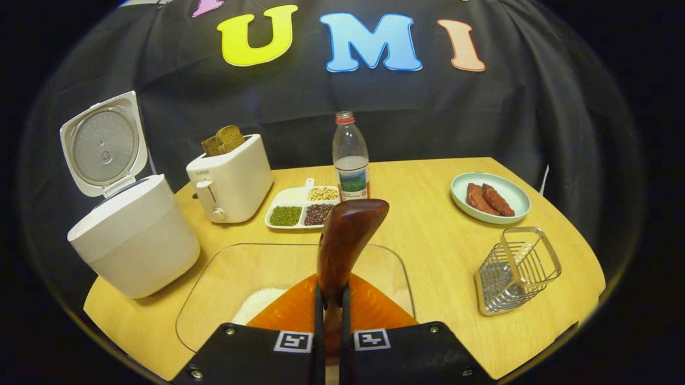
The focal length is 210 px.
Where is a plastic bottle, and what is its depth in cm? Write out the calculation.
Pixel: (350, 156)
Edge pixels: (333, 157), (367, 153)
Size in the image = √((367 − 333)² + (157 − 153)²) = 34 px
Real size ≈ 5.9 cm
Depth = focal length × real size / size in the image = 210 × 5.9 / 34 = 36.4 cm
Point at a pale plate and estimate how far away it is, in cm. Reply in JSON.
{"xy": [506, 187], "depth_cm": 38.4}
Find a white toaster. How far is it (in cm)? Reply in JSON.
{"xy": [232, 179], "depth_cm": 40.1}
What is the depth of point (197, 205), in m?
0.54
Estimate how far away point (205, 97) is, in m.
0.66
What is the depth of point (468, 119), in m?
0.64
